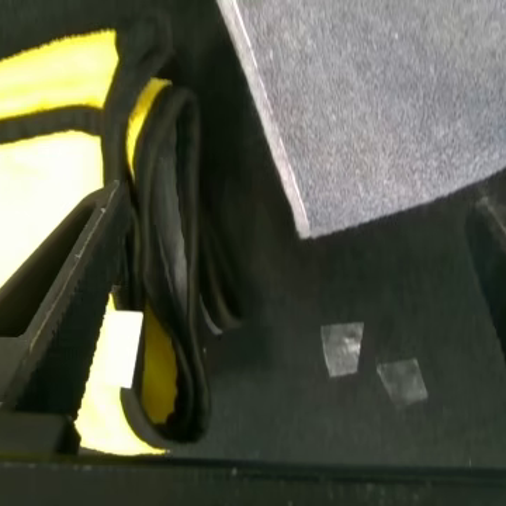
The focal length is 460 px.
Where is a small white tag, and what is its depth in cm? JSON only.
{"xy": [120, 329], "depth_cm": 14.8}
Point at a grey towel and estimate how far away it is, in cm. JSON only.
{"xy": [413, 90], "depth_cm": 18.6}
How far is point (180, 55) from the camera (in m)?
0.194
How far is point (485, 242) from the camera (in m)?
0.110
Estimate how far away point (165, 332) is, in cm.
17.6
